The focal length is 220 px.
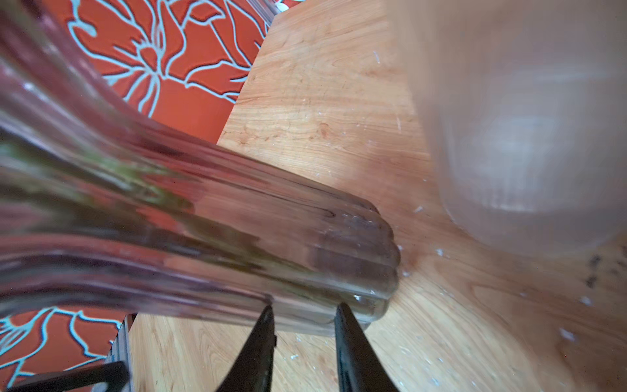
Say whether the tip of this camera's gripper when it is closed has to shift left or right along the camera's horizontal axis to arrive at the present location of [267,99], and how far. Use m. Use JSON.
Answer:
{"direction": "left", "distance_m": 0.068}

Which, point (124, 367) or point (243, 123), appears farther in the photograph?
point (243, 123)

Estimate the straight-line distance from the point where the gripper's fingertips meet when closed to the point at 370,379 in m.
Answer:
0.04

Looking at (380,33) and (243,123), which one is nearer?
(380,33)

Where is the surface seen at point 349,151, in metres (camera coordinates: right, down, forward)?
(0.047, -0.038, 0.235)

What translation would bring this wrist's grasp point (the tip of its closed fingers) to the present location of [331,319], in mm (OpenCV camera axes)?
(16, 23, 37)

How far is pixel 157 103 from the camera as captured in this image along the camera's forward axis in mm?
434

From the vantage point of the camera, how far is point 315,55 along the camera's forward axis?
33.7 centimetres

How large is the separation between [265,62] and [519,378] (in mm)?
506

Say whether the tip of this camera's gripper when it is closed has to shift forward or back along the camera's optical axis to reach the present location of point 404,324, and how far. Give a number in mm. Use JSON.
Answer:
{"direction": "forward", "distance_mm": 60}

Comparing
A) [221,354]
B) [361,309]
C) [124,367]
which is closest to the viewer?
[361,309]

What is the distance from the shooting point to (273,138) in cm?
33.9

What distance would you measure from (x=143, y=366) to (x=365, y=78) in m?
0.53

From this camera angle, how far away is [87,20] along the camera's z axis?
1.149 ft

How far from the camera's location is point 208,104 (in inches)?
19.53

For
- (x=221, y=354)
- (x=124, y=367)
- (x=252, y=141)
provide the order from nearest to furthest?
(x=124, y=367) → (x=221, y=354) → (x=252, y=141)

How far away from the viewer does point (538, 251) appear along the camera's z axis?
0.12 meters

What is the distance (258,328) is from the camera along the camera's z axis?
0.08m

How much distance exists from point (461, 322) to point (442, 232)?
5.3 cm

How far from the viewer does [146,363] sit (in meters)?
0.36

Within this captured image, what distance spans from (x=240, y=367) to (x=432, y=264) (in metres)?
0.14

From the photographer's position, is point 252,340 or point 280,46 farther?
point 280,46

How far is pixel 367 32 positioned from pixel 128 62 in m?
0.41

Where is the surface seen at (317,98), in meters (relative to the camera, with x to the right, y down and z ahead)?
(0.016, -0.115, 0.299)

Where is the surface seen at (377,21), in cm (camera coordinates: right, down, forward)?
(8.9, -19.5, 27.3)

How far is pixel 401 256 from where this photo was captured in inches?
6.66

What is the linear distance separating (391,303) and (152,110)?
1.663ft
